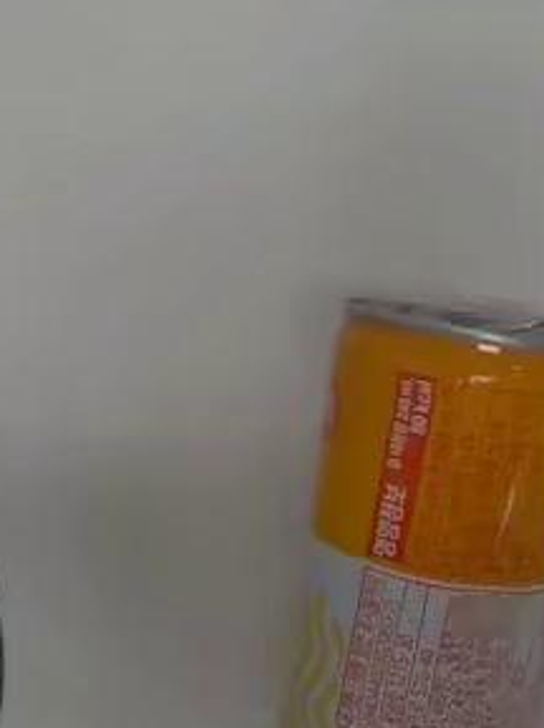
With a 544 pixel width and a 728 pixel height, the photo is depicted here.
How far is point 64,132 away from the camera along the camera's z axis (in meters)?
0.276

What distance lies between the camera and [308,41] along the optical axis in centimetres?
24.0

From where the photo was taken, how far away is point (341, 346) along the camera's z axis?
0.194 metres

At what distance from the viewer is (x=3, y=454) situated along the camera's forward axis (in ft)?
0.960

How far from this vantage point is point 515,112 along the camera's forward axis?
0.218 metres

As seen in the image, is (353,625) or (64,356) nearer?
(353,625)

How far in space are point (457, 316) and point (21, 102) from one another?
14.3cm

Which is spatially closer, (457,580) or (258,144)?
(457,580)

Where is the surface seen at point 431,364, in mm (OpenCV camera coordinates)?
(28, 0, 176)

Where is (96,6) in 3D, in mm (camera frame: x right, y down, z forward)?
(-47, -97, 269)

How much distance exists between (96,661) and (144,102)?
15.7 cm

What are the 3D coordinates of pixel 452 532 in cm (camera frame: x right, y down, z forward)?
(3.2, 3.0, 17.8)

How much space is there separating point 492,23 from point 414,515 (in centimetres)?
11.2

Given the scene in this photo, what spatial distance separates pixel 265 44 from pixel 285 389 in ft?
0.280

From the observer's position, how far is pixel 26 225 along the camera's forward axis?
284mm

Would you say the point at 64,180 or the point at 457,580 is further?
the point at 64,180

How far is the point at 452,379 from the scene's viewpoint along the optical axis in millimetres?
175

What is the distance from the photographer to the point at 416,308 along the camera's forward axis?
8.99 inches

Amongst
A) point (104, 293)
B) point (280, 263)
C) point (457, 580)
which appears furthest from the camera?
point (104, 293)

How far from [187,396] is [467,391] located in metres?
0.103

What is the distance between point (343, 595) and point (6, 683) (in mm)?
156

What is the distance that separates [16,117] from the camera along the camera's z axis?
0.284 metres

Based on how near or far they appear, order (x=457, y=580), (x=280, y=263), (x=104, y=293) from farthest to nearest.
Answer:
(x=104, y=293)
(x=280, y=263)
(x=457, y=580)
